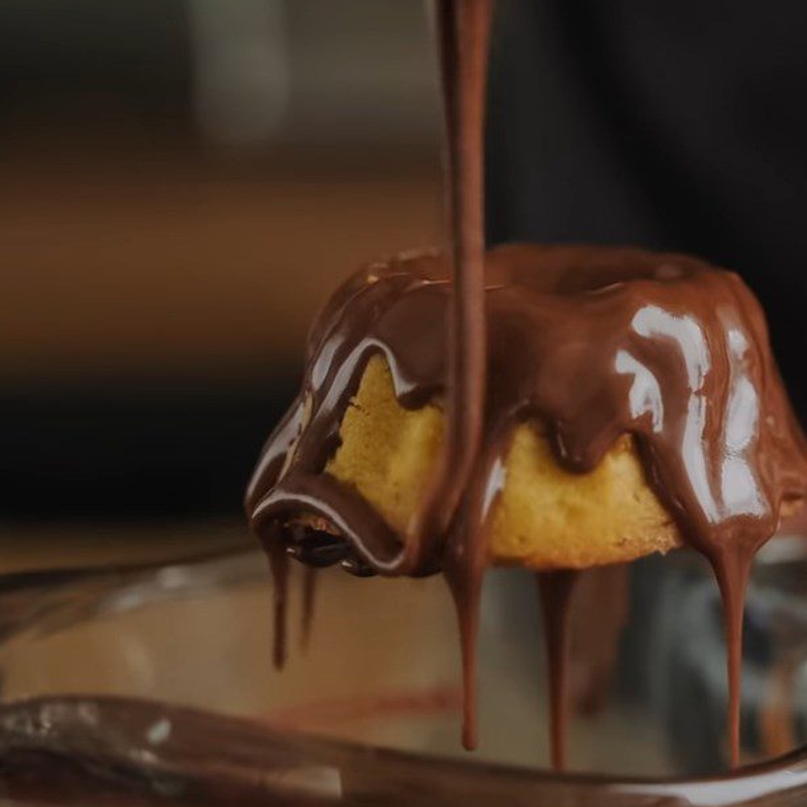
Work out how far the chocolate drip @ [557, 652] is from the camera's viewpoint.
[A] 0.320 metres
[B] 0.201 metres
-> [A]
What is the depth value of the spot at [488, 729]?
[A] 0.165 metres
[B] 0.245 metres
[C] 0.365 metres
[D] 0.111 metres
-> [C]
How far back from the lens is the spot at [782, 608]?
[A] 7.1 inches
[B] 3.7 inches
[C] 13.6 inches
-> [C]
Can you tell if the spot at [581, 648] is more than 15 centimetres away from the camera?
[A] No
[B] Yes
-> [B]
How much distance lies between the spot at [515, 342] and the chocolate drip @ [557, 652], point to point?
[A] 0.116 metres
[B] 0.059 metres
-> [B]
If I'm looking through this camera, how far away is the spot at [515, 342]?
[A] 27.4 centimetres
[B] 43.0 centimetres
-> [A]
